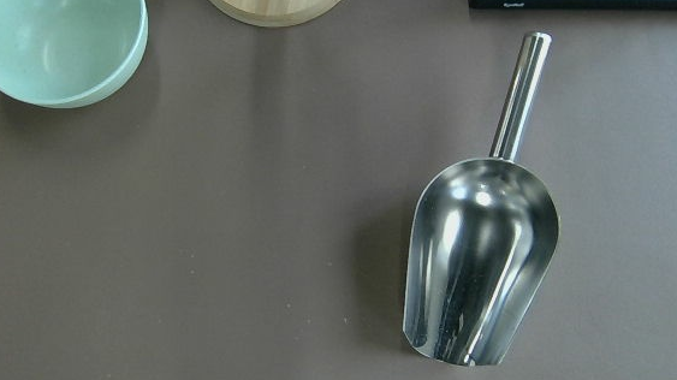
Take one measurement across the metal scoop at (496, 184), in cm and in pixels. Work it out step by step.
True span ≈ 23.5 cm
Opposite edges: (452, 362), (534, 33)
Span in pixels = √((534 − 452)² + (362 − 33)²) = 339 px
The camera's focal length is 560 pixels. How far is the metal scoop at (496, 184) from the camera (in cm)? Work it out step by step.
Distance from the camera = focal length × true span / span in pixels = 560 × 23.5 / 339 = 38.8 cm
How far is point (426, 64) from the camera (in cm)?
44.8
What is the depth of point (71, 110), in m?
0.460
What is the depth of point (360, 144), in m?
0.438
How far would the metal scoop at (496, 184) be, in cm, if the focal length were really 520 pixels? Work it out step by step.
Distance from the camera = focal length × true span / span in pixels = 520 × 23.5 / 339 = 36.0 cm
